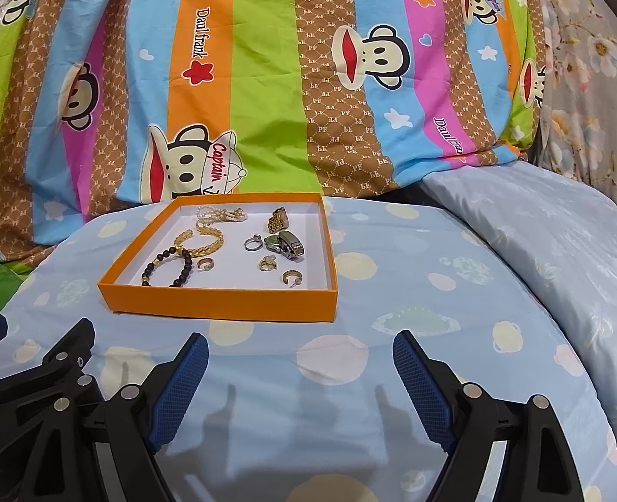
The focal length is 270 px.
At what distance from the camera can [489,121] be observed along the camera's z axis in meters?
0.56

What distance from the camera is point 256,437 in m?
0.12

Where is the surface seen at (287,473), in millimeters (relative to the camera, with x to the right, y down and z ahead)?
(-10, 117, 106)

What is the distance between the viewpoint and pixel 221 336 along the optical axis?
187 millimetres

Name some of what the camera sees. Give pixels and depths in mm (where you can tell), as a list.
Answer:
- pale blue quilt (538, 234)
- striped cartoon-monkey blanket (277, 82): 480 mm
- orange tray (221, 302): 191 mm
- silver watch (288, 243): 272 mm
- gold chain bracelet (203, 240)
- pearl strand (221, 215)

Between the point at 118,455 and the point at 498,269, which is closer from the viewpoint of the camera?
the point at 118,455

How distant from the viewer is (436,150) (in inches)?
19.31

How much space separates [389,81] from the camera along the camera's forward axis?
0.52 metres

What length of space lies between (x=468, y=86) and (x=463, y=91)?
0.100 ft

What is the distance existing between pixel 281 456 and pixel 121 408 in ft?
0.33

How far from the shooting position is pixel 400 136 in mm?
507

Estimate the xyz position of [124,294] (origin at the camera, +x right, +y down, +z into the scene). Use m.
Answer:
(-0.155, 0.035, 0.187)

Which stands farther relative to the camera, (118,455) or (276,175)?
(276,175)

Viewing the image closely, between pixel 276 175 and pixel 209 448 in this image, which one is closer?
pixel 209 448

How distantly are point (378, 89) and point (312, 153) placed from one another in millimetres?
237

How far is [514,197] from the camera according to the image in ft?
1.23

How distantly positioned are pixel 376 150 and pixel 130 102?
0.54 m

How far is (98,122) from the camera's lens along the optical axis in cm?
45.3
